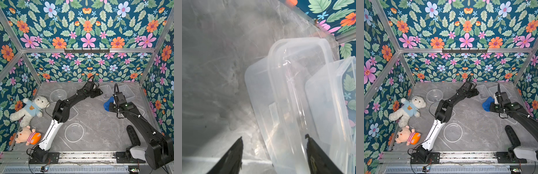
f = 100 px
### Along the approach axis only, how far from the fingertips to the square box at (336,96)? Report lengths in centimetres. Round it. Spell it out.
eight centimetres

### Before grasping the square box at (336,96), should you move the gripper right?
yes

